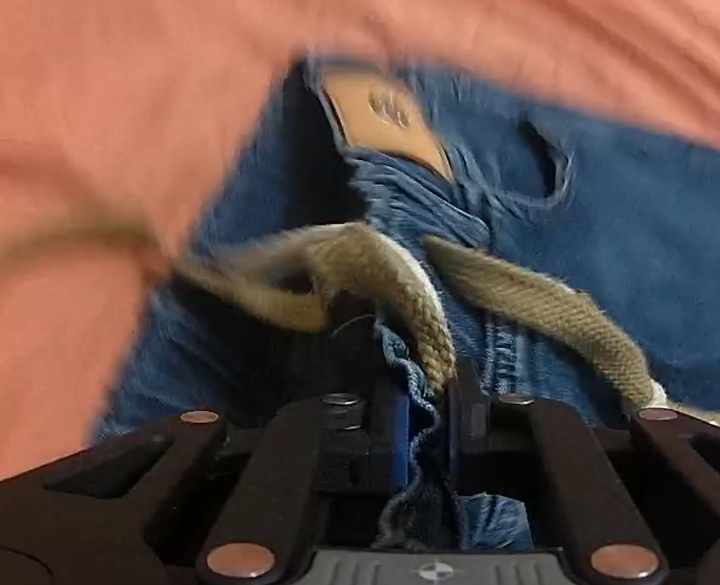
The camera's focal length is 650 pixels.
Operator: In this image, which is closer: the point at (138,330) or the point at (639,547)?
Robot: The point at (639,547)
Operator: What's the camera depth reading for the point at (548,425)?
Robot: 9.5 centimetres
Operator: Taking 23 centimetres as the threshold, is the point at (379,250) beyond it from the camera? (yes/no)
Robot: No
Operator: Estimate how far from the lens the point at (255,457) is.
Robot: 8.7 centimetres
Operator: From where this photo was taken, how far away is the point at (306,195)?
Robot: 24.7 centimetres
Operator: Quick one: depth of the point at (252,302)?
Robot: 19.3 centimetres
